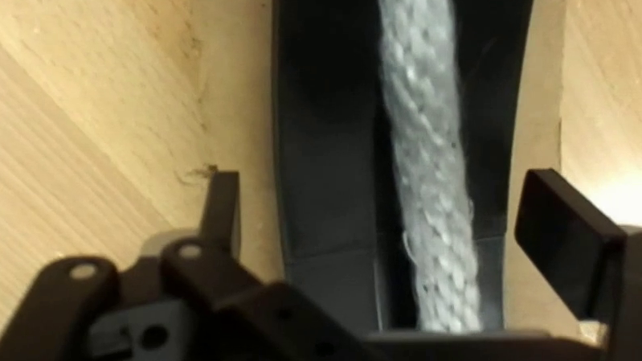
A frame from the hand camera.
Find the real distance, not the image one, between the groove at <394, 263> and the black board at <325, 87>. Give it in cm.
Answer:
5.3
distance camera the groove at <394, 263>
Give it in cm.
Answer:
16.3
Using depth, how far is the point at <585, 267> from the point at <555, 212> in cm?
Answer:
1.8
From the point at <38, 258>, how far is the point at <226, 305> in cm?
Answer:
16.7
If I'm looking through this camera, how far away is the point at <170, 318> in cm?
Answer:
11.2
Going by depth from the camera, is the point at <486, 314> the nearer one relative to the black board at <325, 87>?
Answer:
no
